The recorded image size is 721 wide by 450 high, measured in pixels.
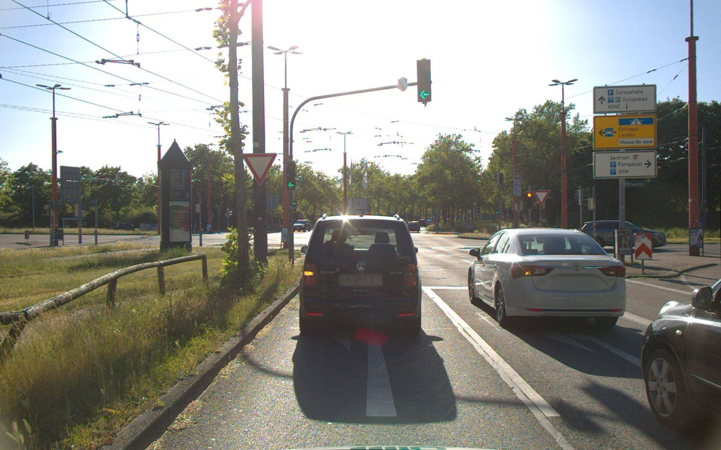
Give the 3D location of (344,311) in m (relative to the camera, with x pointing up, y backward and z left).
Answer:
(-1.13, -7.97, 0.29)

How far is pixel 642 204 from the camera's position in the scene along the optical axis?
235 ft

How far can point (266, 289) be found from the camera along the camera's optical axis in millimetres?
12327

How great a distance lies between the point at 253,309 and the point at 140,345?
348 centimetres

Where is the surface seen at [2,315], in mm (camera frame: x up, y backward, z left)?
(-755, -5076, 3051)

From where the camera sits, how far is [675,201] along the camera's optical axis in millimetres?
66378

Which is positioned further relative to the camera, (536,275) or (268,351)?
(536,275)

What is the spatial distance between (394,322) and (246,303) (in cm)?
299

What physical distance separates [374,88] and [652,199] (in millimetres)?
57695

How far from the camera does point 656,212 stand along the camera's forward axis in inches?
2763

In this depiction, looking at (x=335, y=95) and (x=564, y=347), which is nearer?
(x=564, y=347)

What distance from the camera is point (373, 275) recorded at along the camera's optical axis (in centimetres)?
809

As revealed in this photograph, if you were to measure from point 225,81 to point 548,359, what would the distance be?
27.8 feet

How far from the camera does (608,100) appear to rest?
22.4m

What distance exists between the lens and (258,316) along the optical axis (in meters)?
9.15

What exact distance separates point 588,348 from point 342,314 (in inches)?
123

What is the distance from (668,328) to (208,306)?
20.6ft

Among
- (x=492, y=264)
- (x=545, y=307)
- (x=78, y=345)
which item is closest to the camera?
(x=78, y=345)

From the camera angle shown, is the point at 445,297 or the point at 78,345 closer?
the point at 78,345

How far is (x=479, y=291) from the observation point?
38.1 feet

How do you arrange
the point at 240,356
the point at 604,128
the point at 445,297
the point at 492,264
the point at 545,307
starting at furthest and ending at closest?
the point at 604,128, the point at 445,297, the point at 492,264, the point at 545,307, the point at 240,356

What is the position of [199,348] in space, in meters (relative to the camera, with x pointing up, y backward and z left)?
(-1.33, -6.63, 1.83)

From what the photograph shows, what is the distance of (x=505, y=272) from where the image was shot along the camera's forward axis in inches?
364
